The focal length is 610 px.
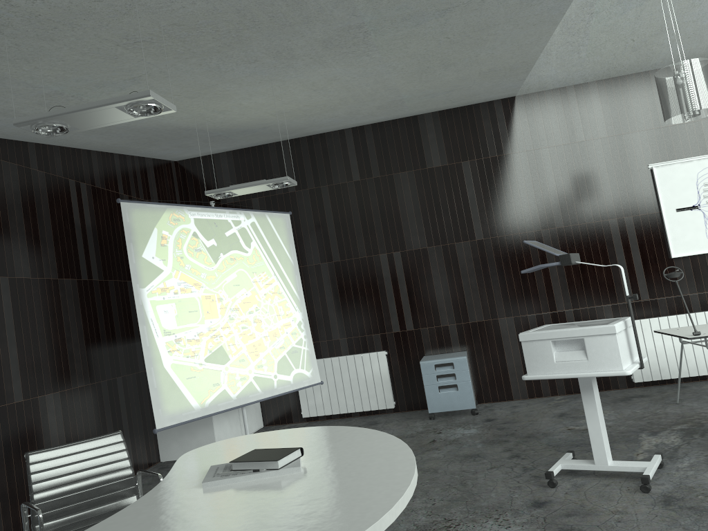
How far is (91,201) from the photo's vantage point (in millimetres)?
5538

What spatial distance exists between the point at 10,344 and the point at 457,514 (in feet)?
10.5

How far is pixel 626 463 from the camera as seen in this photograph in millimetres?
3638

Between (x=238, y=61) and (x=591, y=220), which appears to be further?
(x=591, y=220)

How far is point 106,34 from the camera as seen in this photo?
2801 mm

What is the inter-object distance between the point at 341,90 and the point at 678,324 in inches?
163

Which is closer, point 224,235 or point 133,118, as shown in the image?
point 133,118

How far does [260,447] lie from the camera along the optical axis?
233 cm

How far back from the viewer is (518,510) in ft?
11.1

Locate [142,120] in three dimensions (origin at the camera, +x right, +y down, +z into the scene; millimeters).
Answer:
(-1650, -1128, 4774)

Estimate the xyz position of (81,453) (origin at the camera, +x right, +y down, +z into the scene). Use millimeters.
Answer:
(-1350, 935, 3042)

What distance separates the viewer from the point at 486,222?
6.67 meters

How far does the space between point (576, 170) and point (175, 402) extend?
4647mm

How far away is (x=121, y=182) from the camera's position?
6097 millimetres

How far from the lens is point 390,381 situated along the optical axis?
22.3 feet

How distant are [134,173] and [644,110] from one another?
17.7 feet

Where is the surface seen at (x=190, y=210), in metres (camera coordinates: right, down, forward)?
(-1.42, -0.48, 5.33)

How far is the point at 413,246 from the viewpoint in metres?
6.80

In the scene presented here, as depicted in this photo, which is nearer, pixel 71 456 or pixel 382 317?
pixel 71 456

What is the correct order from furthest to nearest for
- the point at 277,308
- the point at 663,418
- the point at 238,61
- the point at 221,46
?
the point at 277,308 → the point at 663,418 → the point at 238,61 → the point at 221,46

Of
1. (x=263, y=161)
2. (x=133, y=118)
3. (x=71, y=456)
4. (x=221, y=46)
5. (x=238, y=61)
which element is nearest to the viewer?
(x=133, y=118)

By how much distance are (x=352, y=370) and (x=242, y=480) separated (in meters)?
4.97

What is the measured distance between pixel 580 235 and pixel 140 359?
15.2 ft
